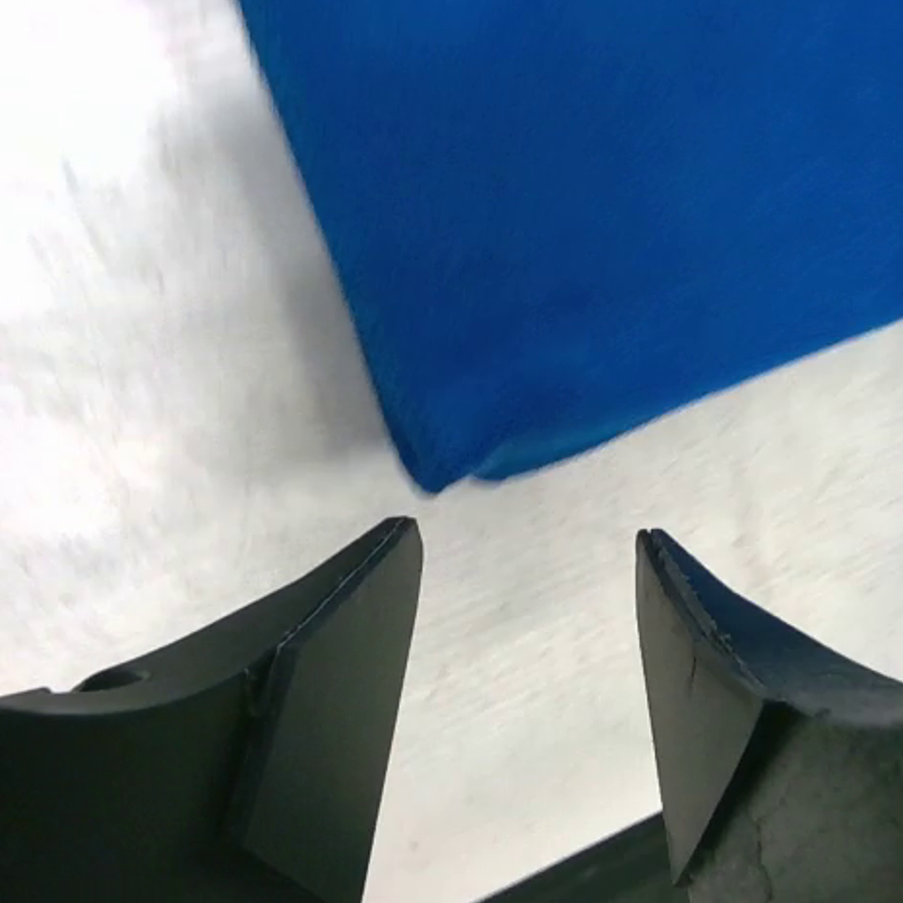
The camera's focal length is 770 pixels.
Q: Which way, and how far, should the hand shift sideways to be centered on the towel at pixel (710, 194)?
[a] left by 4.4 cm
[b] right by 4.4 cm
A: b
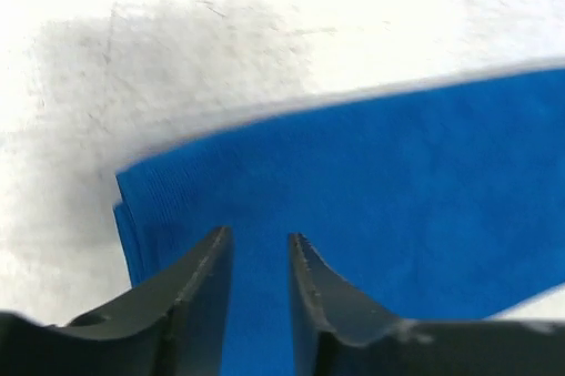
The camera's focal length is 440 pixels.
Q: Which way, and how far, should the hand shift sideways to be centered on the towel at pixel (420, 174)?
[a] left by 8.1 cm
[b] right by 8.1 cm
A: b
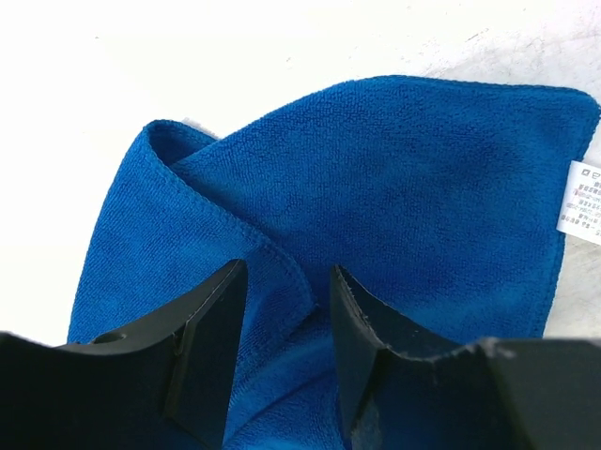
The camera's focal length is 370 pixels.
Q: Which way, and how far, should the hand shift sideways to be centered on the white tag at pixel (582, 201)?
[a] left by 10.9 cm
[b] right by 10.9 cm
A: b
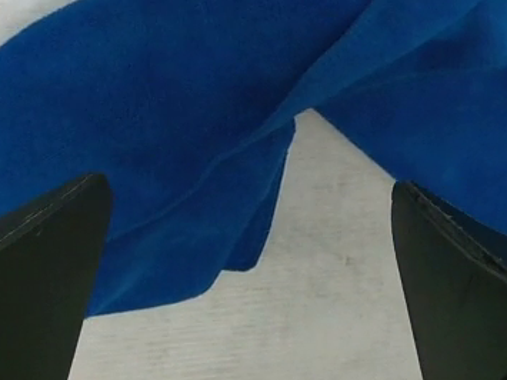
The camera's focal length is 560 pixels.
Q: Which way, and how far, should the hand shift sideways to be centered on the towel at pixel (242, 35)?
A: left by 0.7 cm
